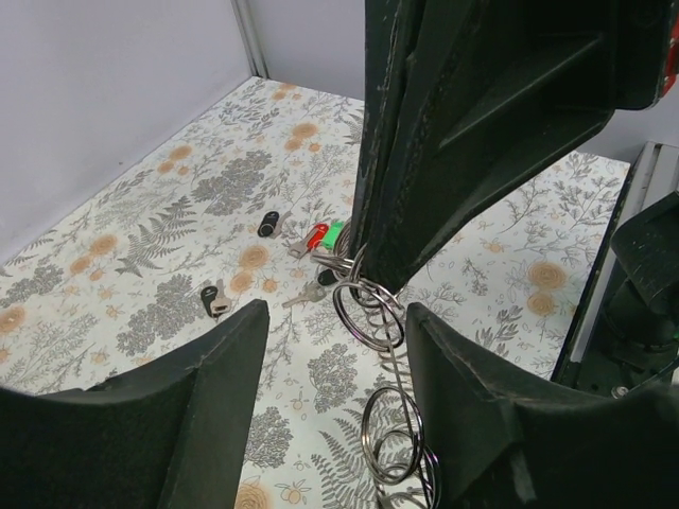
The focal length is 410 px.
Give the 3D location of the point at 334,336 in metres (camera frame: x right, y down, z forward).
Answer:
(-0.008, 0.084, 0.452)

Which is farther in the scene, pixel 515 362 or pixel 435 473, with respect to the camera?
pixel 515 362

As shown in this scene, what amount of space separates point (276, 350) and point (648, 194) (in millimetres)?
502

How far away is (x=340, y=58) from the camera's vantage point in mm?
769

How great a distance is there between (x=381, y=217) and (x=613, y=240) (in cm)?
34.2

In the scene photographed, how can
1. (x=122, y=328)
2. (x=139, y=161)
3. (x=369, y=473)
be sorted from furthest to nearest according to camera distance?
1. (x=139, y=161)
2. (x=122, y=328)
3. (x=369, y=473)

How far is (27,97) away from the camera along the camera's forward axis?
572mm

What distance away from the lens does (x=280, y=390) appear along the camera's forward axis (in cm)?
42.1

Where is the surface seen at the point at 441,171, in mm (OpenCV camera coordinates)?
(23, -21, 96)

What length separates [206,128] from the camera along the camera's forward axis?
29.79 inches

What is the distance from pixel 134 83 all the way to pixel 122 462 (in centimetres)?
77.8

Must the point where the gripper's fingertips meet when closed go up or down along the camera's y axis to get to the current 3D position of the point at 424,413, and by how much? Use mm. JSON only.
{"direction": "down", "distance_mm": 26}

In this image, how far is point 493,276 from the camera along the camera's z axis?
0.474 m

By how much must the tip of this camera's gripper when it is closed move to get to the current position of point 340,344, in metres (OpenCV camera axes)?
(0.002, 0.072, 0.296)

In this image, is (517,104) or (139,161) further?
(139,161)

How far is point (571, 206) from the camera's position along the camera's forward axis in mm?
524

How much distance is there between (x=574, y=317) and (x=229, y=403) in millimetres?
426

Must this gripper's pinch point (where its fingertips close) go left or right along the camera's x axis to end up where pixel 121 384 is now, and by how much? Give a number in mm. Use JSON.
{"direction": "left", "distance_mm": 37}

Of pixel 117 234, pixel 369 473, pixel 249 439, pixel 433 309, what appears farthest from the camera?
pixel 117 234

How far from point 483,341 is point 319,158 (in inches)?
15.05

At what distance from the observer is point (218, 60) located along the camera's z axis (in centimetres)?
81.0

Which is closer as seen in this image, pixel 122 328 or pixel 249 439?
pixel 249 439

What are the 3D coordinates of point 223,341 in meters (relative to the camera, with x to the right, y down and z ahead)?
(-0.030, 0.021, 0.103)

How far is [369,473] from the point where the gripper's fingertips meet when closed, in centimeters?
27.5

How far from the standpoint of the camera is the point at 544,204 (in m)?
0.532

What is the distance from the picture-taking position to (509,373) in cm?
8.6

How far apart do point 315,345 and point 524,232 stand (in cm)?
29.0
